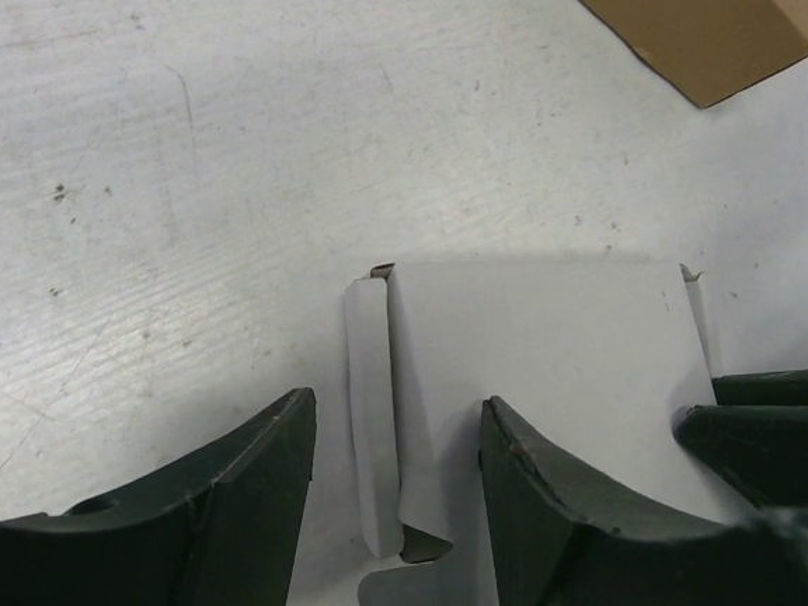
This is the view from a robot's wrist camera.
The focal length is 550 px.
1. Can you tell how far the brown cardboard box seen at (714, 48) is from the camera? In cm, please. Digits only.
21.5
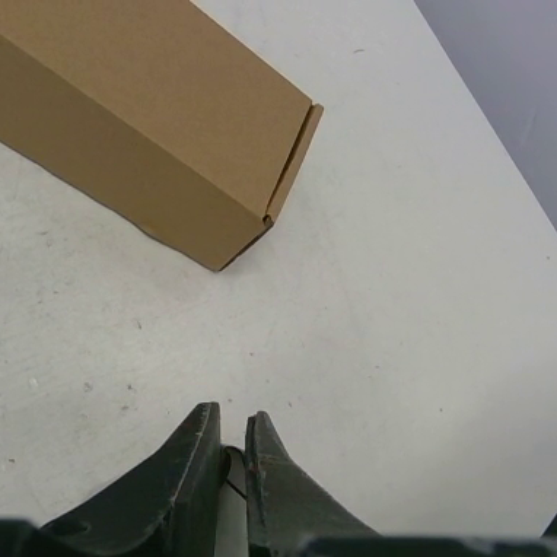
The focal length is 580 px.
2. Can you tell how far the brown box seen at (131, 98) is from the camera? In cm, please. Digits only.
22.9
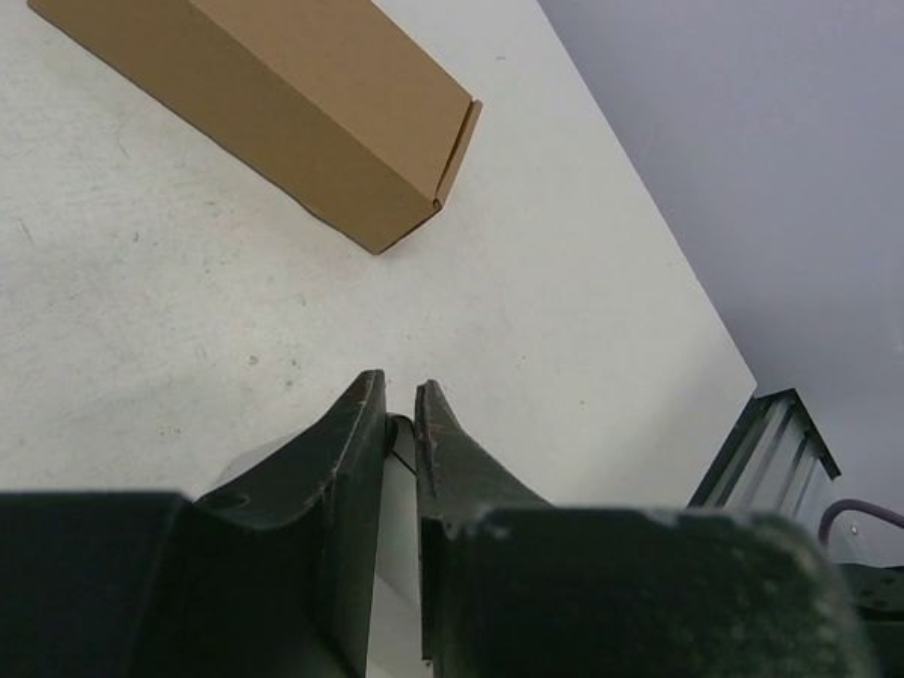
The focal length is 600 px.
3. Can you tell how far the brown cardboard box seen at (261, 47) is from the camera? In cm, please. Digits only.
23.0
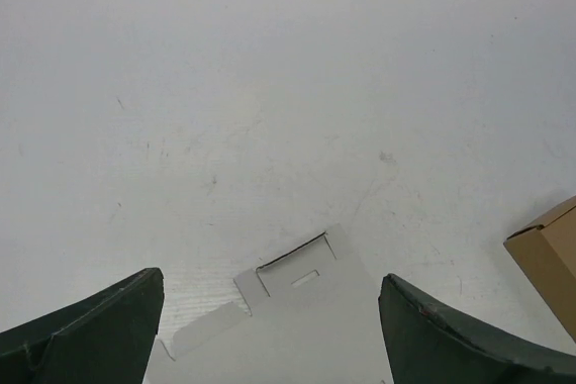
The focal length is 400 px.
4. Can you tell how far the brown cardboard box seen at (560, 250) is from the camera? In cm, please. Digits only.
38.8
